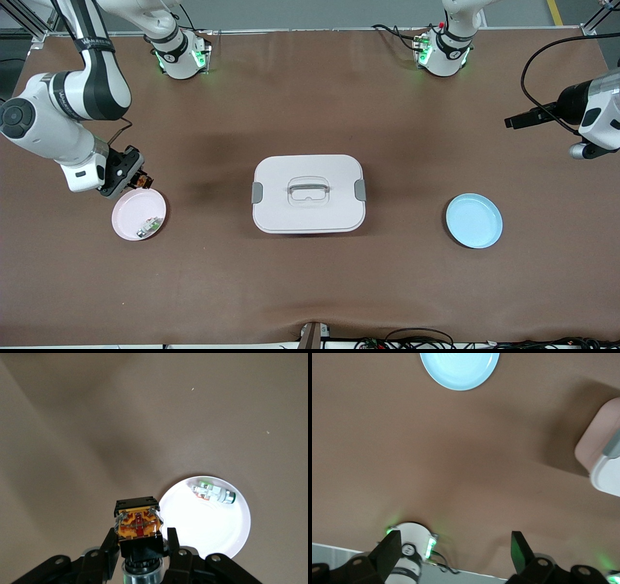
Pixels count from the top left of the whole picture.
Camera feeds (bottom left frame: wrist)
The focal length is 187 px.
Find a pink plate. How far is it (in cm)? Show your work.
Position in the image: (212, 533)
Endpoints: (165, 492), (247, 538)
Span in pixels = sqrt((247 - 165)**2 + (538 - 492)**2) = 94 px
Actual span ~ 18.3 cm
Distance from the camera = focal length * actual span / span in pixels = 187 * 18.3 / 94 = 36.4 cm
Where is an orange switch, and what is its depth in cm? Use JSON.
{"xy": [138, 522], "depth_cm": 12.7}
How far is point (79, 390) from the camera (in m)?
0.36
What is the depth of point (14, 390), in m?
0.37
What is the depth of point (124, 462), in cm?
37.2
